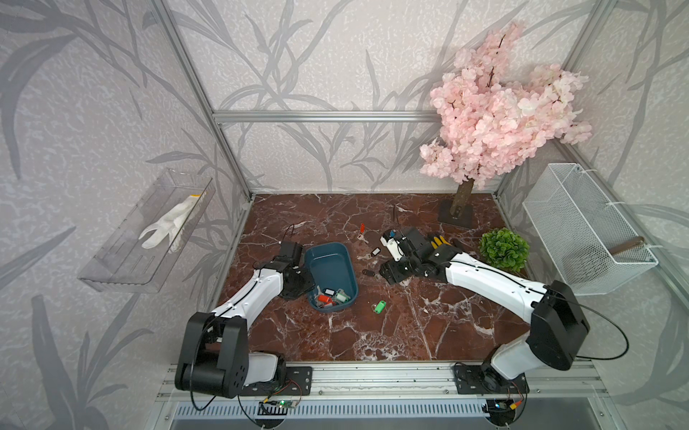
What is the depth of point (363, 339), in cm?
82.5
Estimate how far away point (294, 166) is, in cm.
116.3
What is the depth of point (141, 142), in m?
0.682
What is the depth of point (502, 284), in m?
0.497
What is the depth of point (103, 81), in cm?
58.1
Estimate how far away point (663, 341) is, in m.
0.600
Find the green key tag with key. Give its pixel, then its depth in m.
(379, 308), 0.888 m
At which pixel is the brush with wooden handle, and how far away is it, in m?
(641, 240), 0.606 m
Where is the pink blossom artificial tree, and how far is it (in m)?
(493, 113), 0.629 m
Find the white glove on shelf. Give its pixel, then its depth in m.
(173, 224), 0.644 m
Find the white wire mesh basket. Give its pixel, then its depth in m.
(598, 254), 0.617 m
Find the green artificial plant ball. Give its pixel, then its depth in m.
(505, 245), 0.877 m
